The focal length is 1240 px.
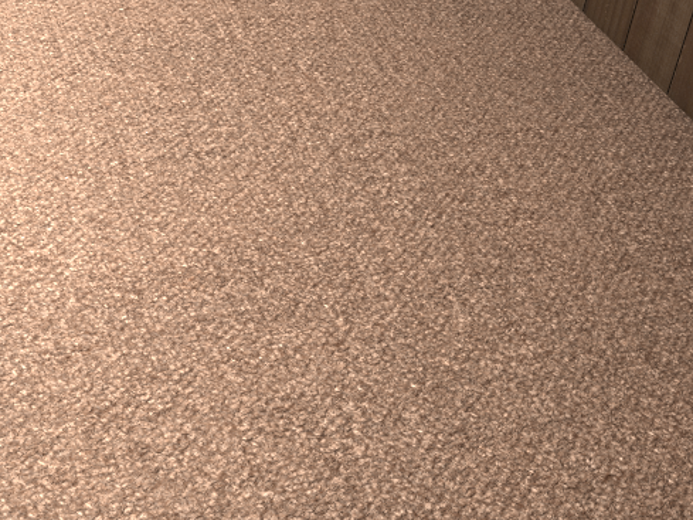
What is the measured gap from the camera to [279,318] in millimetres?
2414

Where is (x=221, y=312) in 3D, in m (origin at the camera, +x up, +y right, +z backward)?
(-0.10, -0.24, -2.40)

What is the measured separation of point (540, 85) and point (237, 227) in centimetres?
101

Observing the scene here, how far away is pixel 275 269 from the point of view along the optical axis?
2.51 m

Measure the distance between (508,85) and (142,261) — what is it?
1.15m

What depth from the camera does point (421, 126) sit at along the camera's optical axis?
2.97 m

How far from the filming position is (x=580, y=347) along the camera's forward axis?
2.48m

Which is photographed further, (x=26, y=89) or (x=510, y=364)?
(x=26, y=89)

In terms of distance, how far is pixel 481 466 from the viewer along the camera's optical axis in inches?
87.4

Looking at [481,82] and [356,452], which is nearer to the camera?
[356,452]

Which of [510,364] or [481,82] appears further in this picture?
[481,82]

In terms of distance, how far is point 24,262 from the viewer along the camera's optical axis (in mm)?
2422

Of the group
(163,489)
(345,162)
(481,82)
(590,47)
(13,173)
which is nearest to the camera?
(163,489)

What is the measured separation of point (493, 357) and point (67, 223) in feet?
2.89

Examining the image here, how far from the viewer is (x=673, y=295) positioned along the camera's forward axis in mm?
2633

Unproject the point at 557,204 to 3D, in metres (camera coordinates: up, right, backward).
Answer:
(0.12, 0.47, -2.81)

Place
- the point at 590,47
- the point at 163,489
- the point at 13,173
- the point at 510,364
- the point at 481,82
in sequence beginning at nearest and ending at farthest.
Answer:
1. the point at 163,489
2. the point at 510,364
3. the point at 13,173
4. the point at 481,82
5. the point at 590,47

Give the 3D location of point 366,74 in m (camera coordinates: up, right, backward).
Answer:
(0.46, 0.05, -3.11)

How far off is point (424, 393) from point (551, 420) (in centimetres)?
23

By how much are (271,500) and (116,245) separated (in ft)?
2.15

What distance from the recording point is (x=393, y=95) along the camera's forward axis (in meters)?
3.05

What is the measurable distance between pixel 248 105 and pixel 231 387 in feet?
2.89

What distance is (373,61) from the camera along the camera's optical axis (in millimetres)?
3161
